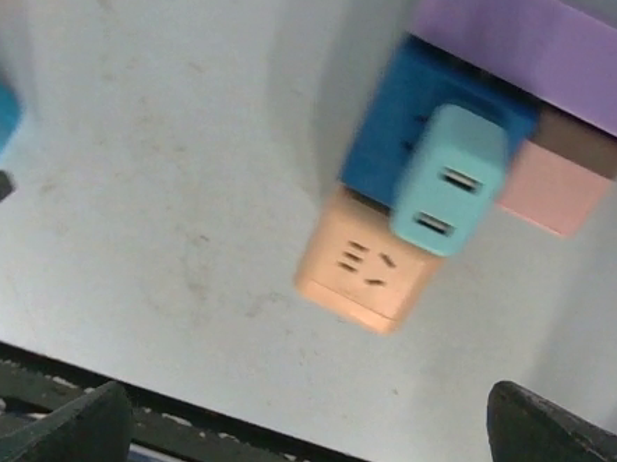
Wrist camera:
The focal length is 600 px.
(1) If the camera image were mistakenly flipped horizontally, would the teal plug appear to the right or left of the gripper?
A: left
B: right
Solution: A
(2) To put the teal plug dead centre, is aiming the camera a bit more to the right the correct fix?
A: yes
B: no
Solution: A
